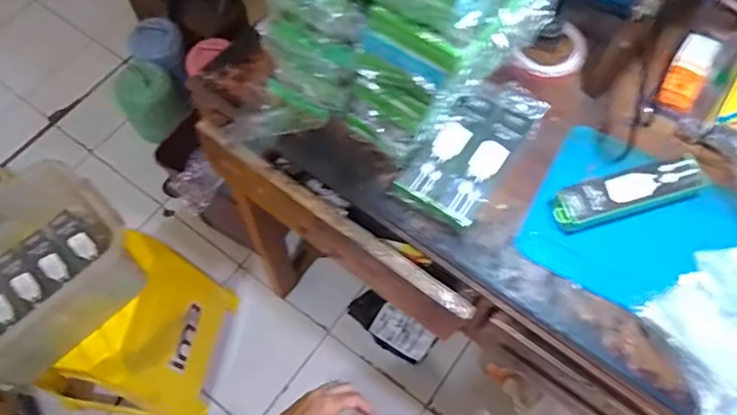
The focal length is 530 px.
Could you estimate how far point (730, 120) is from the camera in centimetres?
61.0

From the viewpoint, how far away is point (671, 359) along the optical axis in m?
0.516

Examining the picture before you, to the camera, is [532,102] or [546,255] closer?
[546,255]

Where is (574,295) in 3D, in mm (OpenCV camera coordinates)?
(215, 93, 560)

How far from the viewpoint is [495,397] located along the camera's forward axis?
1.208 m

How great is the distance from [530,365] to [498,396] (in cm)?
66.8

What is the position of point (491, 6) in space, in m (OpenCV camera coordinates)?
(0.098, -0.160, 0.439)

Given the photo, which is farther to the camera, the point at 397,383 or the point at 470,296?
the point at 397,383

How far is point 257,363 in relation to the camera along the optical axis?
1.272 metres

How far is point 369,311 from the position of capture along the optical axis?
127.8 centimetres

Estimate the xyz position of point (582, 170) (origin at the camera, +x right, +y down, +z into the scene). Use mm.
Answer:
(245, -41, 625)

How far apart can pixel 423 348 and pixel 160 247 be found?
0.663m

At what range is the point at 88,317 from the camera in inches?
31.13

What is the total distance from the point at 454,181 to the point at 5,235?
682 mm

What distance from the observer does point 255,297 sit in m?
1.304

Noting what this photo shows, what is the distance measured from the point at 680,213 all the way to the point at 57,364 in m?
0.895

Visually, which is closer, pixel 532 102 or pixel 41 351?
pixel 532 102

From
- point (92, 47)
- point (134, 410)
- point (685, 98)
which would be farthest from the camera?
point (92, 47)

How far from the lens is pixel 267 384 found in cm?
125.0

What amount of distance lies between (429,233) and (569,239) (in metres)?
0.153

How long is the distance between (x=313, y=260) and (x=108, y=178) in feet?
2.135

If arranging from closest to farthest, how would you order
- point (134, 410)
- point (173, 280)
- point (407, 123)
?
point (407, 123)
point (173, 280)
point (134, 410)

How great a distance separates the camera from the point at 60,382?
3.768 ft
